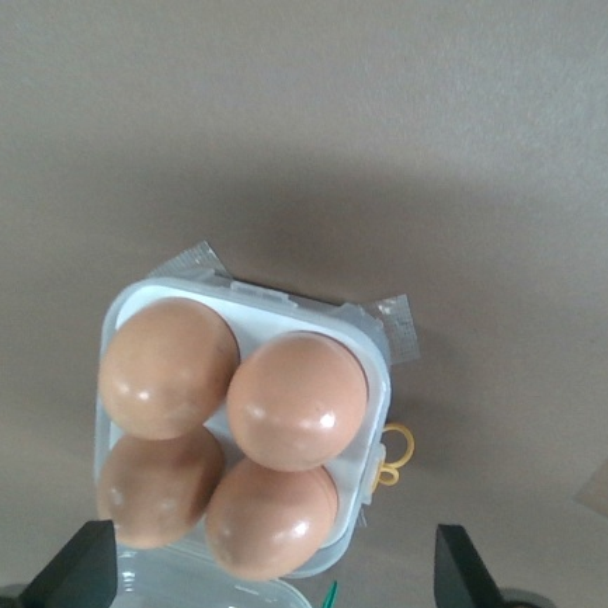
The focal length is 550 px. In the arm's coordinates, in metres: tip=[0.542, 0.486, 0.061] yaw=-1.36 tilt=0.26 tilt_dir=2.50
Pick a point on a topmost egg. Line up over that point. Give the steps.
Topmost egg: at (169, 364)
Where the gripper would land: (291, 513)
Gap right in the image ~ -0.038 m
Gap up in the image ~ 0.049 m
Image right, in the arm's axes = (cos(yaw), sin(yaw)) = (cos(-1.36), sin(-1.36)) = (0.209, -0.978)
Image up, in the arm's axes = (-sin(yaw), cos(yaw)) = (0.978, 0.209)
Move = gap right * image right + gap up * image up = -0.038 * (0.209, -0.978) + 0.049 * (0.978, 0.209) = (0.040, 0.047) m
New position = tip + move = (0.542, 0.486) + (0.040, 0.047) = (0.582, 0.533) m
Length of the move = sqrt(0.040**2 + 0.047**2) = 0.062 m
Lined up before the move (within 0.02 m)? 0.062 >= 0.02, so no
